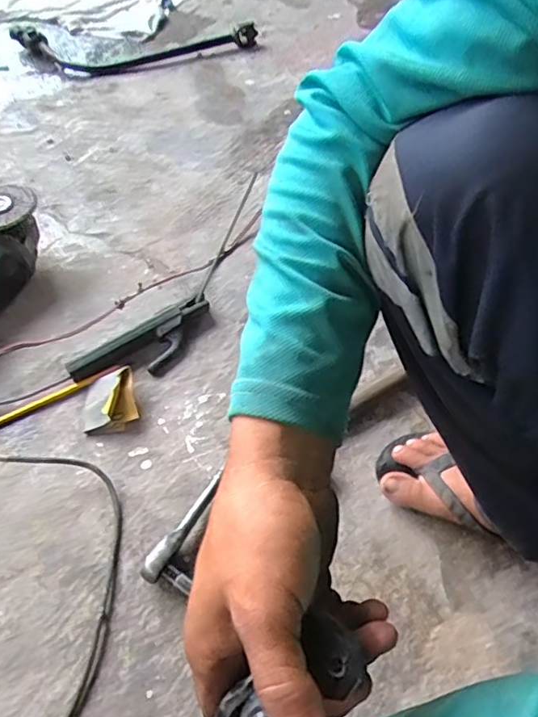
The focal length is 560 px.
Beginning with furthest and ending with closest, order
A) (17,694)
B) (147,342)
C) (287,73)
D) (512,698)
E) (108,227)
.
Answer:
(287,73)
(108,227)
(147,342)
(17,694)
(512,698)

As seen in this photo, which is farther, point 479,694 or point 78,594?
point 78,594

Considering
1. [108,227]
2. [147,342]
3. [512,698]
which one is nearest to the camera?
[512,698]

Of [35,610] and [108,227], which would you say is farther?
[108,227]

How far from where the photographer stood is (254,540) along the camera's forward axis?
0.24 meters

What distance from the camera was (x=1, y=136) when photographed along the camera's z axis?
39.52 inches

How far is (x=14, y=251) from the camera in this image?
0.77 m

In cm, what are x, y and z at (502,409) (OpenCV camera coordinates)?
(12.5, 2.8, 30.0)

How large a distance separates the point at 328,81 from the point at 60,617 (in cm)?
52.3

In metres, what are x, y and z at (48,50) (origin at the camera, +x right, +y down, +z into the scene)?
(-0.473, -0.660, 1.216)

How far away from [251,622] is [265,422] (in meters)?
0.09

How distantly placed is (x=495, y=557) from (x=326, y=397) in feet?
1.23

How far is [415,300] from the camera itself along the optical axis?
28.8cm

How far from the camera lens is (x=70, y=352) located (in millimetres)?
727

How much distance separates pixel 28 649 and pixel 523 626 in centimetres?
46.5

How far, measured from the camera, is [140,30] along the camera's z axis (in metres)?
1.31

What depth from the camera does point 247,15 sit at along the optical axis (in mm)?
1293

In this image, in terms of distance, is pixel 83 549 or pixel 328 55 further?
pixel 328 55

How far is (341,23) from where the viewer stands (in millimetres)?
1239

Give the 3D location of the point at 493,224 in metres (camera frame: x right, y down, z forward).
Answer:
(0.096, -0.057, 0.240)

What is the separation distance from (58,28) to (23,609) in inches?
49.82

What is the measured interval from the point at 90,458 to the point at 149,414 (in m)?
0.08

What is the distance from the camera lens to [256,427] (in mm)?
273
